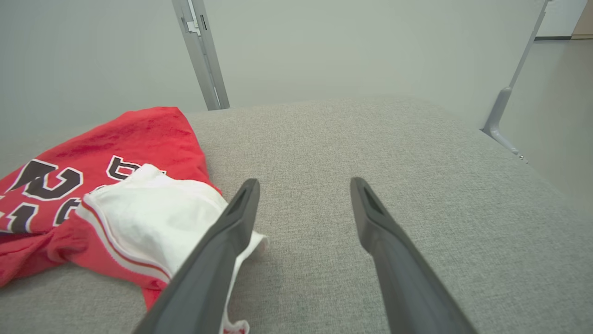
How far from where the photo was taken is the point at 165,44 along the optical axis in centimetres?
53.2

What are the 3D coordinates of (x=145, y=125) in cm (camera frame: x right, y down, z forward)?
(-16.6, -4.4, 24.9)

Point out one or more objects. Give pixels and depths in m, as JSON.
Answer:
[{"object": "wall", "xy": [324, 46], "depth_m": 0.576}, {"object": "white sleeve", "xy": [153, 218], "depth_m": 0.141}]

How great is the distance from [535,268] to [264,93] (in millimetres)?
609

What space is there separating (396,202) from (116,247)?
0.714ft

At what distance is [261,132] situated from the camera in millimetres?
314

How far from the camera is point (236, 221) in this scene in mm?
82

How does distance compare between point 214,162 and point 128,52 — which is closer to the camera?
point 214,162

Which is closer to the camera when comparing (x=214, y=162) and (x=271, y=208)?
(x=271, y=208)

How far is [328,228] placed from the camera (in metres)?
0.193

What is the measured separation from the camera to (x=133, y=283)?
165 mm

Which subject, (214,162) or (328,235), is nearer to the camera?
(328,235)

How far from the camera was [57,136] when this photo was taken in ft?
1.161

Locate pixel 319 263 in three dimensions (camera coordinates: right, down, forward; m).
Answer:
(0.019, 0.073, 0.171)

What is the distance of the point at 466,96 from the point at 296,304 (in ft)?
2.766

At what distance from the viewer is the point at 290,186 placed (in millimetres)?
230

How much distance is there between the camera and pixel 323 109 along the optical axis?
372 millimetres

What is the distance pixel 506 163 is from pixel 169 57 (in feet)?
2.231
